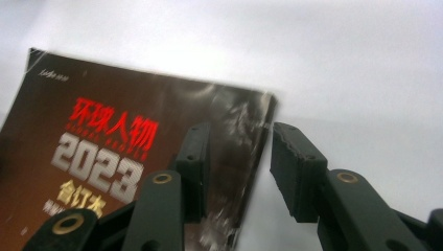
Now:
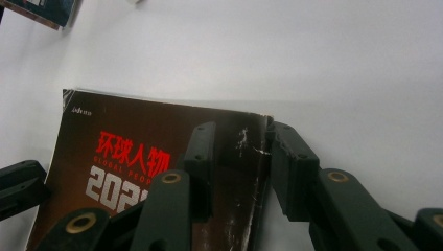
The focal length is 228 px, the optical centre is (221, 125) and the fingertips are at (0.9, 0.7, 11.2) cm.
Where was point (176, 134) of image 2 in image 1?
[165, 106]
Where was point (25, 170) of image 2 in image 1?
out of view
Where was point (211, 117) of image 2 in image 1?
[205, 93]
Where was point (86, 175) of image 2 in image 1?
[54, 143]
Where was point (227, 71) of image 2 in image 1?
[224, 52]
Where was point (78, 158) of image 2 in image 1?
[45, 125]
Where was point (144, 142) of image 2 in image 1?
[128, 110]
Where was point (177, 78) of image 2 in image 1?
[171, 53]
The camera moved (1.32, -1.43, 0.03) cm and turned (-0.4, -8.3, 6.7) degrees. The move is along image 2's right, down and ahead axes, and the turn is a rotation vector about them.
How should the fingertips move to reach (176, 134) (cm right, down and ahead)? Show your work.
Same point in image 1: (165, 106)
Lens distortion: small
Without the rotation = (165, 106) rotated by (0.4, 8.3, -6.7) degrees = (197, 109)
Shift in y = 109 - 134 = -25 px
Pixels from centre = 109 - 125 = -16 px
Depth = (focal length * move down - pixels from centre * move ahead) / shift = (228 * (-1.43) - (-16) * 0.03) / (-25) = (-326.04 - (-0.48)) / (-25) = -325.56 / (-25) = 13.0 cm
Right of the camera = (x - centre x) * depth / focal length = (176 - 221) * 13.0 / 228 = -2.6 cm
Down from the camera = (y - centre y) * depth / focal length = (134 - 125) * 13.0 / 228 = 0.5 cm
From the fingertips = (right, down, depth) - fingertips = (-2.6, 0.5, 13.0) - (0.9, 0.7, 11.2) = (-3.5, -0.2, 1.8) cm
Would the fingertips close on that exact spot? no
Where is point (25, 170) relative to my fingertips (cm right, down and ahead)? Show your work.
Same point in image 1: out of view, so can't triangulate
Estimated depth: about 20.3 cm
Right of the camera: about -17.6 cm
Down from the camera: about 4.1 cm
From the fingertips = (right, down, depth) - fingertips = (-17.6, 4.1, 20.3) - (0.9, 0.7, 11.2) = (-18.5, 3.4, 9.1) cm
Would the fingertips close on that exact spot? no
